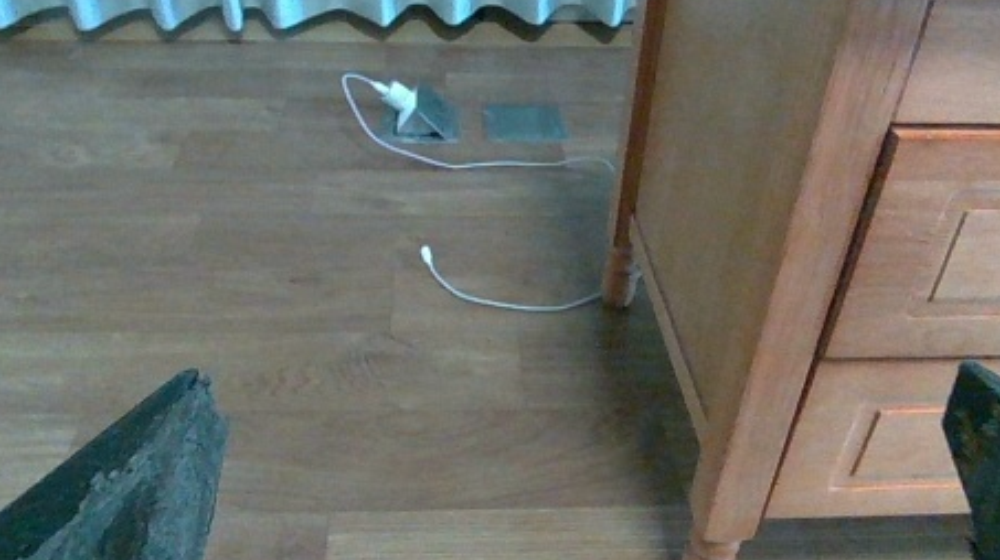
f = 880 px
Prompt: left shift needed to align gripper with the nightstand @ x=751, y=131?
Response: nope

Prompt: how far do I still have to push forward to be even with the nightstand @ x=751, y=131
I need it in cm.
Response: 38.9 cm

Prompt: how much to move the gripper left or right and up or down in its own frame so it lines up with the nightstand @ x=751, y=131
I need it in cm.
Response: right 14.3 cm / down 13.7 cm

